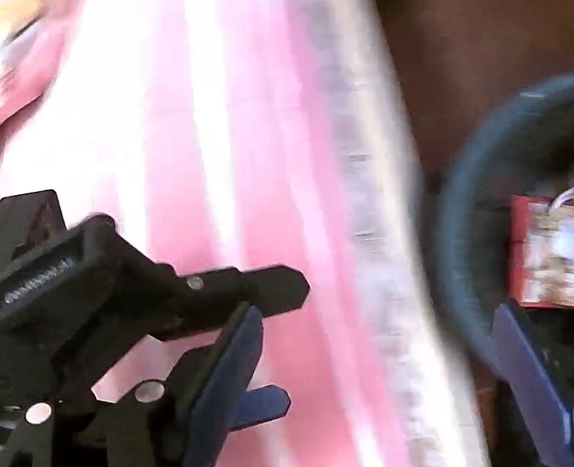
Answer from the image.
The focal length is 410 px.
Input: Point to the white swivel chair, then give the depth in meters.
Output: There isn't a white swivel chair in this view.
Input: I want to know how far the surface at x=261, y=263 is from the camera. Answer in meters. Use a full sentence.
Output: The estimated depth of the surface at x=261, y=263 from the camera is 0.287 m.
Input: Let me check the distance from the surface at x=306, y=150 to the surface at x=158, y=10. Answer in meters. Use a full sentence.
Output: The straight-line distance between the surface at x=306, y=150 and the surface at x=158, y=10 is 0.179 m.
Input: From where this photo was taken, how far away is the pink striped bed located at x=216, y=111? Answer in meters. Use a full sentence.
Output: Seen from the camera, the pink striped bed located at x=216, y=111 lies at a depth of 0.299 m.
